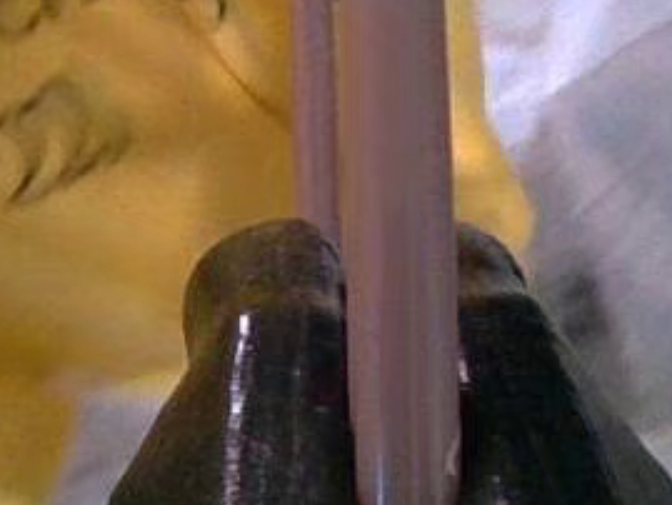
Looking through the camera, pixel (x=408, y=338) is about 0.064 meters away.
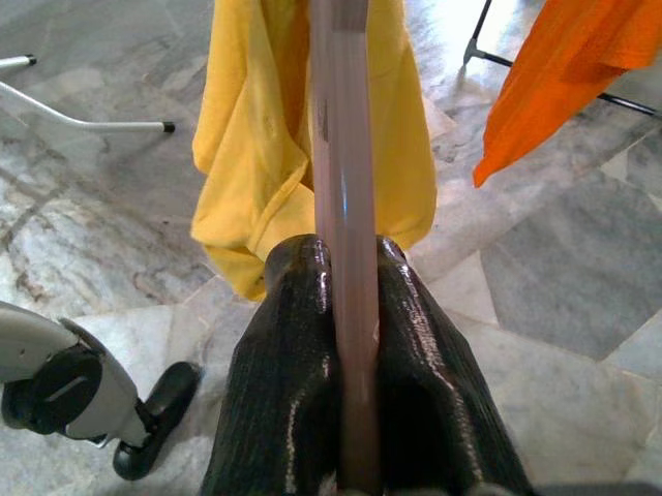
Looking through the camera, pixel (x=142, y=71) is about 1.203 meters away.
